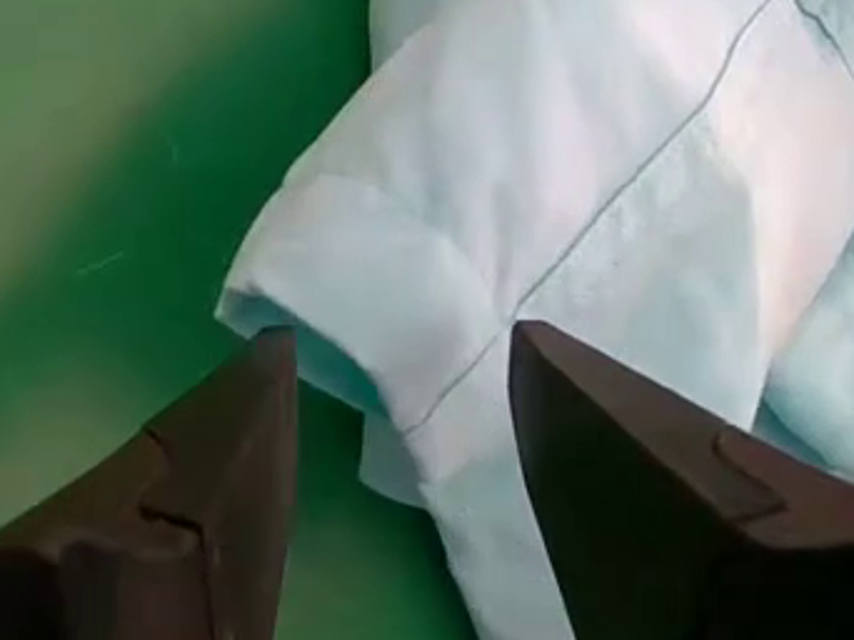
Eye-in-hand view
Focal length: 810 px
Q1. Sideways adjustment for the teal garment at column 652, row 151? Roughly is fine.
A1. Around 5 centimeters right.

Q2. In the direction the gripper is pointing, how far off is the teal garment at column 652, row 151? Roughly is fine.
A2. Looks like 5 centimeters.

